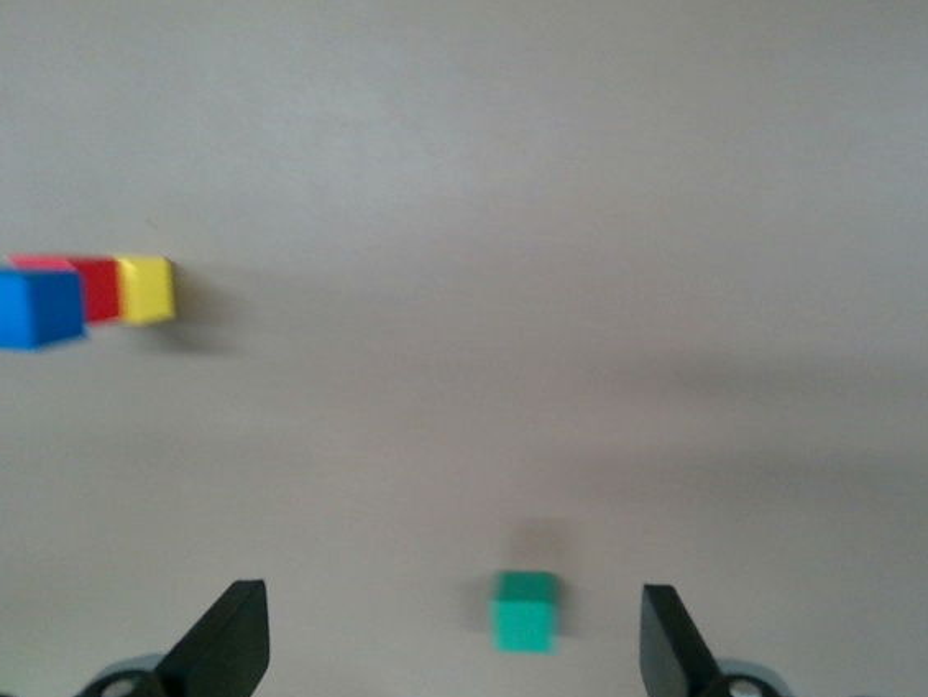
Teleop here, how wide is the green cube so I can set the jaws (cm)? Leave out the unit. 5
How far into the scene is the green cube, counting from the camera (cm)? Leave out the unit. 50
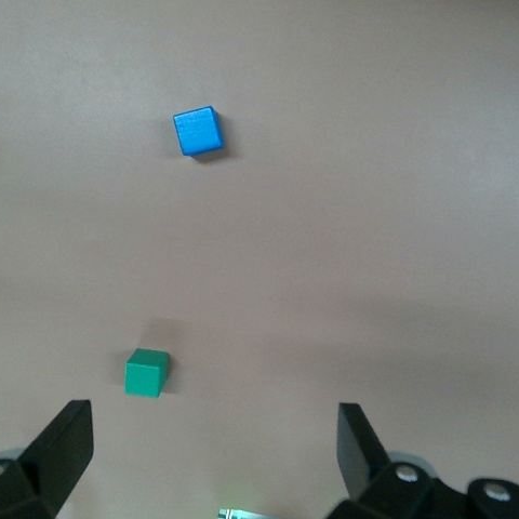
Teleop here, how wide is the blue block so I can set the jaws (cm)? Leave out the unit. 5
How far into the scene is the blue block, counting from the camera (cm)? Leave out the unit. 50
